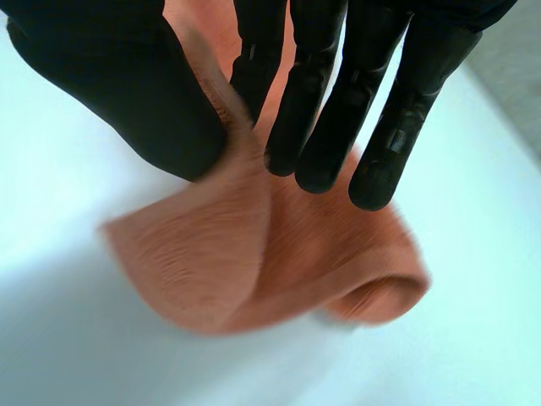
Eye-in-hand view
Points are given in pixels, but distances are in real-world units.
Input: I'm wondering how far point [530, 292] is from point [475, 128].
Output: About 25.7 cm, straight-line.
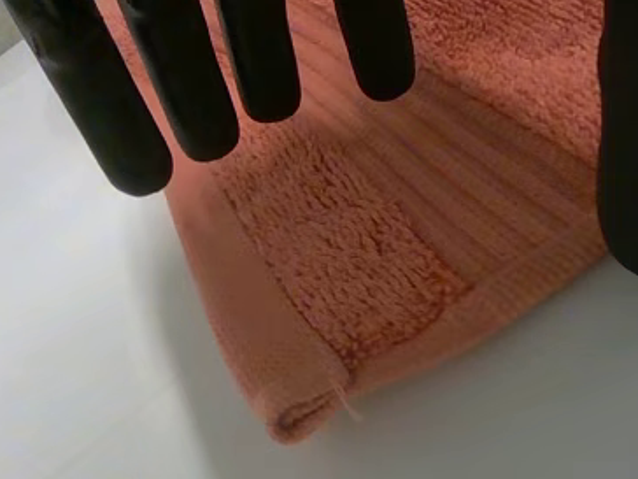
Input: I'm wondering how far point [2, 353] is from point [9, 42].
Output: About 47.2 cm, straight-line.
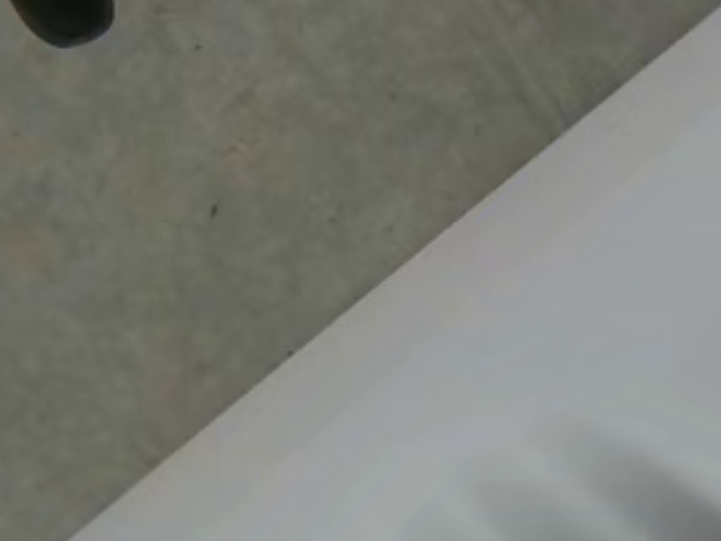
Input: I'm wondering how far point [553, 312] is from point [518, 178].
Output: About 23.7 cm, straight-line.
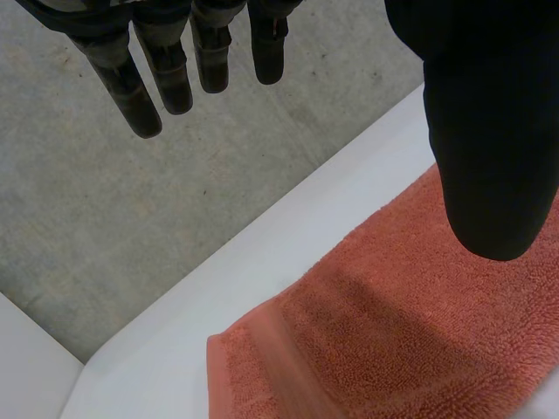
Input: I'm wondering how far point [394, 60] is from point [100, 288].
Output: About 72.4 cm, straight-line.
